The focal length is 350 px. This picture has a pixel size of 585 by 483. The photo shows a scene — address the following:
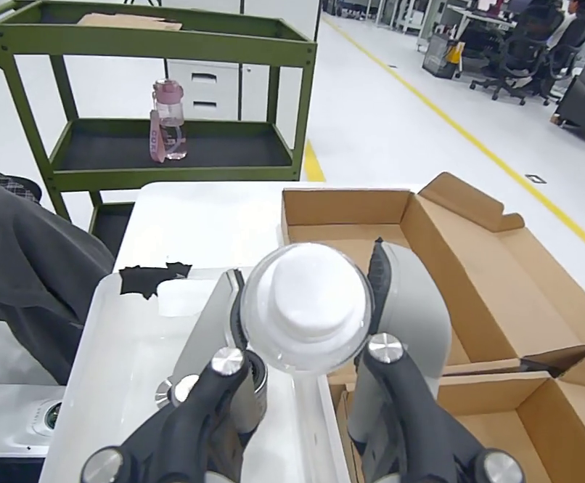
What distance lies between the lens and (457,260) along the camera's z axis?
16.95 inches

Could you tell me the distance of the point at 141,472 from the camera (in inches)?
2.72

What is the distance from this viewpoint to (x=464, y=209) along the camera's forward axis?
0.58 metres

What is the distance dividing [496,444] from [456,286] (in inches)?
7.34

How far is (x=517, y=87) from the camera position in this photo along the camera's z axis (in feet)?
12.24

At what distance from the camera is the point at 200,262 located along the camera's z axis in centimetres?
49.8

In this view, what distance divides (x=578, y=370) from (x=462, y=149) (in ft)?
8.13

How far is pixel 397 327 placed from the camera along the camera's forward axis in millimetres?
101

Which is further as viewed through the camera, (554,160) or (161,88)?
(554,160)

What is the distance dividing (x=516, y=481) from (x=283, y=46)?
869mm

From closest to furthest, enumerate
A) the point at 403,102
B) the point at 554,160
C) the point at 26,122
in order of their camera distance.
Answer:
1. the point at 26,122
2. the point at 554,160
3. the point at 403,102

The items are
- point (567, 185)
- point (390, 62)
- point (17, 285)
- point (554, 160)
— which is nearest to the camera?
point (17, 285)

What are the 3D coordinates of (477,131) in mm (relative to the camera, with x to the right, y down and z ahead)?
(1505, -903, 2794)

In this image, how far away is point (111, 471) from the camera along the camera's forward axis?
0.217 ft

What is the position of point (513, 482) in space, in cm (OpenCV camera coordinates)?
(4.3, 4.7, 5.9)

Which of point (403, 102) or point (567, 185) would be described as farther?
point (403, 102)

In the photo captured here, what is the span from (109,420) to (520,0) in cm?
469.8

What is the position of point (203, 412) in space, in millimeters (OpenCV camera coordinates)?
(-20, 38, 74)

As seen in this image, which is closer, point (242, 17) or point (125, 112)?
point (242, 17)

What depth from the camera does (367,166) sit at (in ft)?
6.90

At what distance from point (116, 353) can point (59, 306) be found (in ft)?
0.95

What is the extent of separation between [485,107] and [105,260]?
147.95 inches

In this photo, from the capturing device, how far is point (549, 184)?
2.18 metres
